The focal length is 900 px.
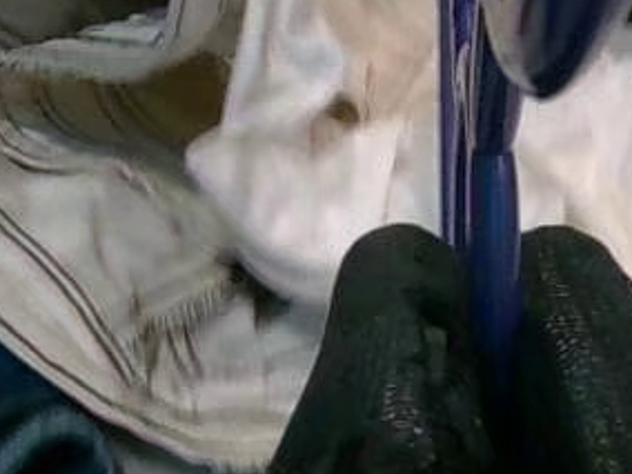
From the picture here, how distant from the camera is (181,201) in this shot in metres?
0.281

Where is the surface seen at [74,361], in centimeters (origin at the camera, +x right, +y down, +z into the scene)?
(-6.5, 3.4, 25.4)

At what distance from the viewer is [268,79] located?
280 mm

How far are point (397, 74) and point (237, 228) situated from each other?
188mm

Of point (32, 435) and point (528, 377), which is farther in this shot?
point (32, 435)

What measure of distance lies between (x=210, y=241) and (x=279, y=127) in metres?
0.041

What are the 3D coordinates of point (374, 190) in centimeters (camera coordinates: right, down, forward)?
(1.8, -1.4, 27.6)

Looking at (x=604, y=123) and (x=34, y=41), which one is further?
(x=604, y=123)

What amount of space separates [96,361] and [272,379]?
49 millimetres

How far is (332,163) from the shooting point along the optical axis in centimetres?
28.1

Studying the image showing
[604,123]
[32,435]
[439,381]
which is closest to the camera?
[439,381]

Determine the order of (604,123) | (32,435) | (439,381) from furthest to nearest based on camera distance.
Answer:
(604,123) → (32,435) → (439,381)

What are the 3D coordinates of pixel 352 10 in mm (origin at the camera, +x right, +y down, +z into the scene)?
(18, -110, 431)

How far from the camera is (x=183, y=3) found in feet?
0.758

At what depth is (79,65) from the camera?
0.249 meters

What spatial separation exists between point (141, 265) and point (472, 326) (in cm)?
20.7

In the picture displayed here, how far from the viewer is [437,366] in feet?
0.221

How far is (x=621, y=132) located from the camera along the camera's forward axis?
14.90 inches

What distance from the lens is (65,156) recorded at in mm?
272

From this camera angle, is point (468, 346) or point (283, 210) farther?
point (283, 210)

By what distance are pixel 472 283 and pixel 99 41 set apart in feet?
0.633

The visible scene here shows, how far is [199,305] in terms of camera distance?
0.271 m

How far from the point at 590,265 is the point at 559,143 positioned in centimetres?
29.7
